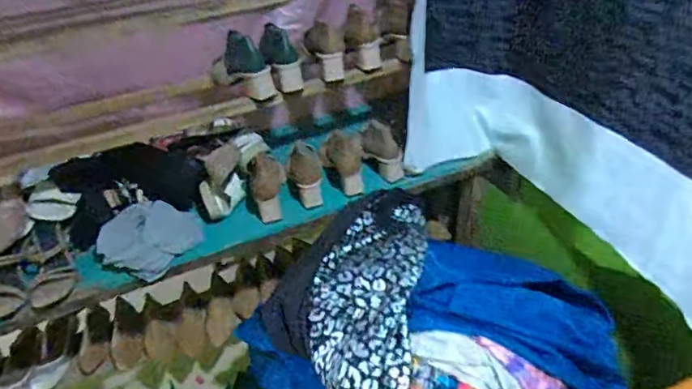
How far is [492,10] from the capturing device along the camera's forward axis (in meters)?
1.151

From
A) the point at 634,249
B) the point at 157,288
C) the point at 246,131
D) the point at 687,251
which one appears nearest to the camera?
the point at 687,251

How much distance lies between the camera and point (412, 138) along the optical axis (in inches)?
48.59

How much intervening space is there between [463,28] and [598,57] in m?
0.314

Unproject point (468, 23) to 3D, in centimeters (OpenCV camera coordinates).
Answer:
(28.3, -39.3, 117.6)

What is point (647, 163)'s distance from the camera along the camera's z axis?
941mm

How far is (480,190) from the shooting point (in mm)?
1431

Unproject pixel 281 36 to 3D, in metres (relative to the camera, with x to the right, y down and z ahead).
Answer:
(-0.140, -0.345, 1.113)

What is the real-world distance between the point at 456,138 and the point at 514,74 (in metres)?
0.205

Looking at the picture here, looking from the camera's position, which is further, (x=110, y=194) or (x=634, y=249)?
(x=110, y=194)

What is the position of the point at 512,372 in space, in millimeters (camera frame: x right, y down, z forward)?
(274, 293, 841)

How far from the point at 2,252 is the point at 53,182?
0.188m

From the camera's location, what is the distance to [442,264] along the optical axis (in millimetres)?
1013

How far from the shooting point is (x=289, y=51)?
3.714 ft

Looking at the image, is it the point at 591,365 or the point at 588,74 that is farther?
the point at 588,74

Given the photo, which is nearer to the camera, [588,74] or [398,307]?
[398,307]

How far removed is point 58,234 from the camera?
3.701 feet

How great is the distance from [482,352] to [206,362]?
0.998m

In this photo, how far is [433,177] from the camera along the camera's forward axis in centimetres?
130.8

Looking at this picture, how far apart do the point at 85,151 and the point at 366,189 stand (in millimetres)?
688

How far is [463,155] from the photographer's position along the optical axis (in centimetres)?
132.2

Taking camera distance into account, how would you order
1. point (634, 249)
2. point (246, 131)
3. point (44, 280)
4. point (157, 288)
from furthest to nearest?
point (157, 288), point (246, 131), point (44, 280), point (634, 249)

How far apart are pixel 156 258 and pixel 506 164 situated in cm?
90.6
